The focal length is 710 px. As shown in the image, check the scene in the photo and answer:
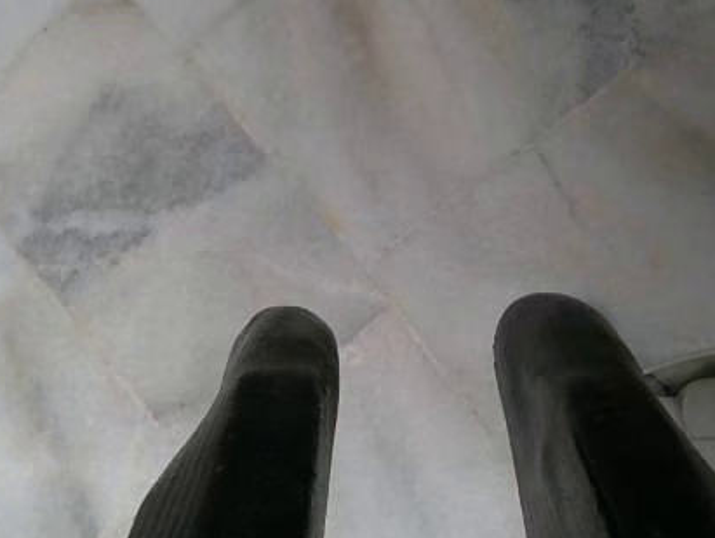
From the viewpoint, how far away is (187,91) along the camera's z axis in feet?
2.253

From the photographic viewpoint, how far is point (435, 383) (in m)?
0.645

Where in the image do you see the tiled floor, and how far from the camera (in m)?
(157, 136), 0.689 m

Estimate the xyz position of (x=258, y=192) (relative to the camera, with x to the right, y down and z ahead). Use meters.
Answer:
(-0.093, -0.072, 0.673)

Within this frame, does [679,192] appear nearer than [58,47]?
Yes

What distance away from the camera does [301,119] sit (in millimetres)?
671

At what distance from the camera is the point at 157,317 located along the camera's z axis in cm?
68.1

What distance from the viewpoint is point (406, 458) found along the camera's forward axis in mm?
645

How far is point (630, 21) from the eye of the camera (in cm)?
63.8

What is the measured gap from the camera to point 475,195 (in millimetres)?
648

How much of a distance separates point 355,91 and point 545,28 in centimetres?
18.2

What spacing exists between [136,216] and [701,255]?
524 millimetres

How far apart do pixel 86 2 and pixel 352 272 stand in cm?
37.5

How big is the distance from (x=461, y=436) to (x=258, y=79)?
38.4cm

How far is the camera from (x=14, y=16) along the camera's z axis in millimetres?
715

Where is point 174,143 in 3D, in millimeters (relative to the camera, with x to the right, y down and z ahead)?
(-175, -120, 686)

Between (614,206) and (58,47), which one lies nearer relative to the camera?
(614,206)
